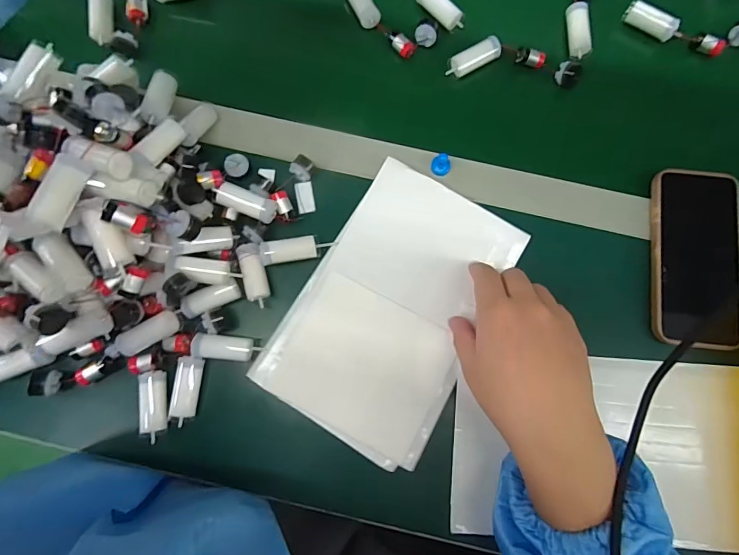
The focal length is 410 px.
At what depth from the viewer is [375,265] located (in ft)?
1.27

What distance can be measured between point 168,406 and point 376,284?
0.674 ft

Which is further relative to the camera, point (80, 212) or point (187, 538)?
point (80, 212)

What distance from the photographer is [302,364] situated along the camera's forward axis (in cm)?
37.3

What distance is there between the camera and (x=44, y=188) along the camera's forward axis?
0.28 meters

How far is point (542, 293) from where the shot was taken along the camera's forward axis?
31.3cm

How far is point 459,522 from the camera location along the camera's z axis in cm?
33.9

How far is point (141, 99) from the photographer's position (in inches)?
14.14

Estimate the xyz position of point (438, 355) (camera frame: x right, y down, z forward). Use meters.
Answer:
(0.063, 0.070, 0.367)

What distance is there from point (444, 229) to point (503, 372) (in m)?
0.16

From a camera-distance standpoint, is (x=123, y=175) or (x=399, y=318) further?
(x=399, y=318)

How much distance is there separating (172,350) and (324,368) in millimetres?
130

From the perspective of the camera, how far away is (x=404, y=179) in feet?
1.27

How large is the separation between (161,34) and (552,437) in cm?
53.2

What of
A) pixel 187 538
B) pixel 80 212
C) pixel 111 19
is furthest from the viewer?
pixel 111 19

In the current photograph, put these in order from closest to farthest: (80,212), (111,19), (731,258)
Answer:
(80,212)
(731,258)
(111,19)

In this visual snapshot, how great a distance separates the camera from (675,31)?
0.40 metres

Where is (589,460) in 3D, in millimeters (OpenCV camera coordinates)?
(132, 109, 241)

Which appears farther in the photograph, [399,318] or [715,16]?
[715,16]

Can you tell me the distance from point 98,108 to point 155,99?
62mm

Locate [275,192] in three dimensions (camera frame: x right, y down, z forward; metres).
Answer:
(-0.084, -0.078, 0.383)

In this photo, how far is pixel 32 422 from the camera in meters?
0.40

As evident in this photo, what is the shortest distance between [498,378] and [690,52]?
0.42m
